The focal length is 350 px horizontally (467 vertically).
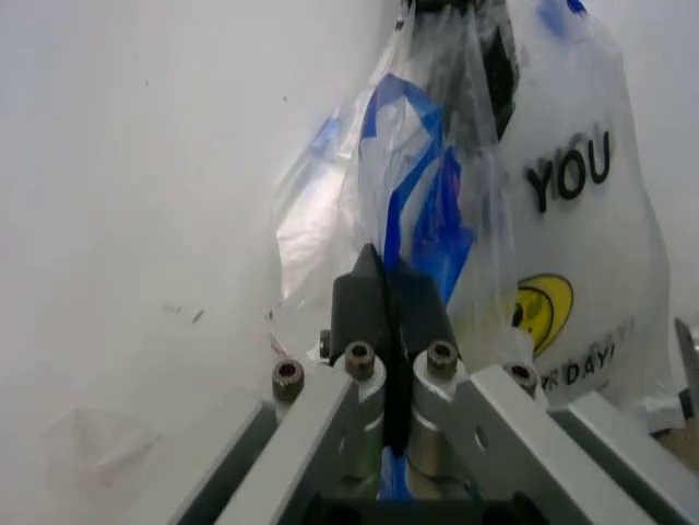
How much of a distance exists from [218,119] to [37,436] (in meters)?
0.243

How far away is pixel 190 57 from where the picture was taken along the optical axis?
0.230m

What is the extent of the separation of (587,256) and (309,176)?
24.2cm

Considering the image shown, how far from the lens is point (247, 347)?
12.33 inches

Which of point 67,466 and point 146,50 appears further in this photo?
point 67,466

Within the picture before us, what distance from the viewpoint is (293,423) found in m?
0.070

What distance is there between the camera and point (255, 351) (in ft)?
1.038

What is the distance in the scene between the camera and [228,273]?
28.6 cm

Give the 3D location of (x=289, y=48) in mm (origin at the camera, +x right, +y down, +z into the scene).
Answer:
(-40, -113, 247)

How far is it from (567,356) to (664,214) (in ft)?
0.636

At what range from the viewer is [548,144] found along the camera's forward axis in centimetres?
27.4

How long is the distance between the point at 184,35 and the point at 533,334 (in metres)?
0.322

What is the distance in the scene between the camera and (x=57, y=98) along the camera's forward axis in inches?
8.51

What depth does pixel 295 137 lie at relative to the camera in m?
0.267

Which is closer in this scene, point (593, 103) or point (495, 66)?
point (495, 66)

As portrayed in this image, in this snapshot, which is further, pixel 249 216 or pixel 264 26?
pixel 249 216

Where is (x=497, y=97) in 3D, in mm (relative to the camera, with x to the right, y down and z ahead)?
(105, -88, 249)

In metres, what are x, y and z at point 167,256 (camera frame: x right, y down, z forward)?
(-0.137, -0.004, 0.267)

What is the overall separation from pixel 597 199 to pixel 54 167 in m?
0.407

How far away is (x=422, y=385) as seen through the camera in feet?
0.288

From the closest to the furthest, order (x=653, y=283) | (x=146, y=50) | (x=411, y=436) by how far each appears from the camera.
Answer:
(x=411, y=436) → (x=146, y=50) → (x=653, y=283)

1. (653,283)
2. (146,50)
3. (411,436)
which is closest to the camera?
(411,436)

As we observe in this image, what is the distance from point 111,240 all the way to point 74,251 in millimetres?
25
